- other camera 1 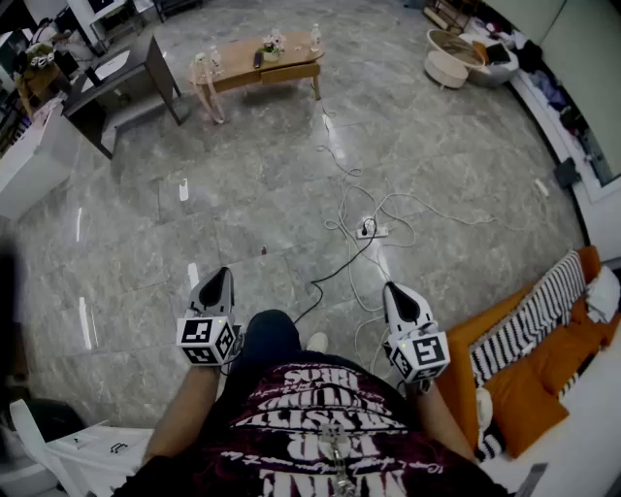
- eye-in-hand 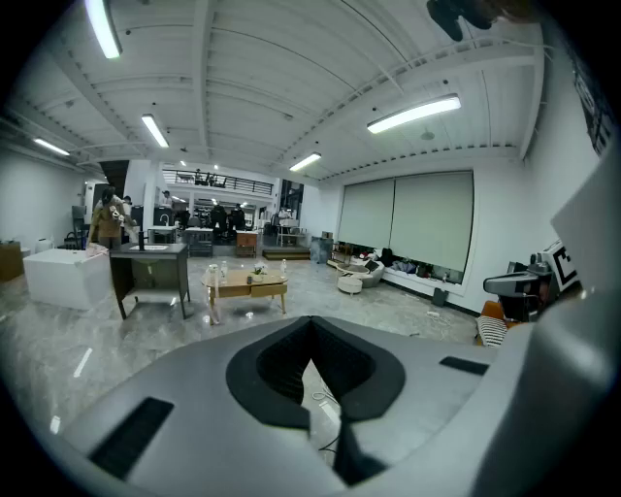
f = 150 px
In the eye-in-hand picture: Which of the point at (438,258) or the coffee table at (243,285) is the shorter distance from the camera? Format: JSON {"answer": "coffee table at (243,285)"}
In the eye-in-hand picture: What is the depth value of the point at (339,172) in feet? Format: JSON {"answer_ft": 13.9}
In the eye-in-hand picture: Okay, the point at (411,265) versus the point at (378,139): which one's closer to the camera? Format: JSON {"answer": "point at (378,139)"}
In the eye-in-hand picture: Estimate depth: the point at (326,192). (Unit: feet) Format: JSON {"answer_ft": 16.5}
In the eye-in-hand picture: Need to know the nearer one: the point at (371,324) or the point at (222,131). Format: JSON {"answer": "point at (371,324)"}
